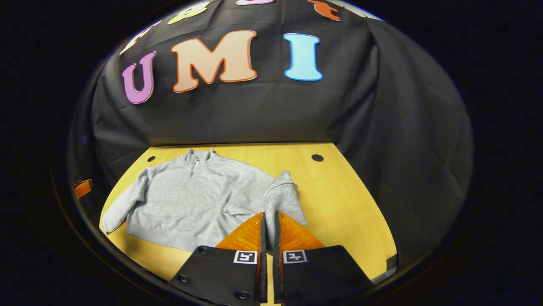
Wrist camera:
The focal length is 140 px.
Say the depth of the spot at column 237, row 182. No need to be exact. Say it as you would aloud.
seventeen inches
How far away does the spot at column 370, row 239 sit from the point where this was shot? No need to be exact. Say it as you would aloud.
ten inches
camera to the spot at column 235, row 201 distance pls
No need to be exact. Say it as you would aloud.
fourteen inches
Compare the spot at column 293, row 137 with the spot at column 298, row 256: which one is closer to the camera?
the spot at column 298, row 256
Is the spot at column 185, row 79 less than 33 inches from the camera?
yes
